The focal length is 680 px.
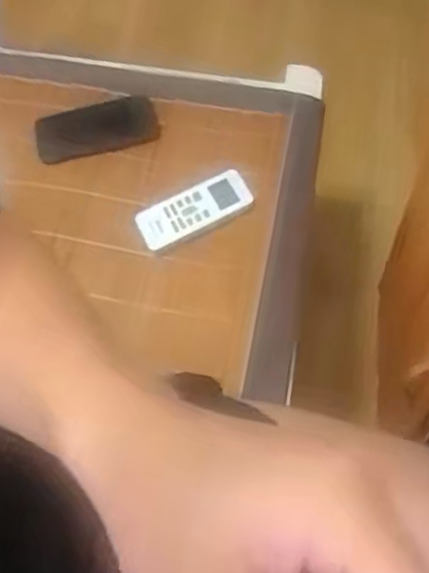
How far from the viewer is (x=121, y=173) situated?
0.92 m

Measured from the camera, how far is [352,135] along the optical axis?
1893 mm

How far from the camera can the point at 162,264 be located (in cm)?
77.3

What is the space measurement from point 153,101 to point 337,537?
745 mm

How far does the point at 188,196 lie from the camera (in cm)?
78.1

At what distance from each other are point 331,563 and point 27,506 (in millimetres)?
294

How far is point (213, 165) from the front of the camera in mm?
885

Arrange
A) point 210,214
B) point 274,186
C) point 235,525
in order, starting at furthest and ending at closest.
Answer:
point 274,186, point 210,214, point 235,525

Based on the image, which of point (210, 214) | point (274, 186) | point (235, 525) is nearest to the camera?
point (235, 525)

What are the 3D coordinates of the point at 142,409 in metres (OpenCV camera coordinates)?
(-0.026, 0.043, 0.262)

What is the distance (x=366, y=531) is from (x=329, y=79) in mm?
1759

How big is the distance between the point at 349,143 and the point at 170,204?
1.25 m

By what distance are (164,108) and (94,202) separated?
0.17 metres

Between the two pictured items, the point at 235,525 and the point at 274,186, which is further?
the point at 274,186

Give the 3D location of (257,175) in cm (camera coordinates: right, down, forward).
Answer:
(5.6, -14.5, 87.5)

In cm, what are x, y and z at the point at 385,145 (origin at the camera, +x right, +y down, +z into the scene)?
(48.7, -40.0, 187.0)

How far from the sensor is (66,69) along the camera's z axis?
930 mm

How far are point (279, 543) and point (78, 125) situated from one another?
715mm

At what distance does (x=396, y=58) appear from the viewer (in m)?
1.67

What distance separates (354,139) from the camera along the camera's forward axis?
74.54 inches

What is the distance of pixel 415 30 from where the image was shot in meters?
1.58

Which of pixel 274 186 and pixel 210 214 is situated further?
pixel 274 186
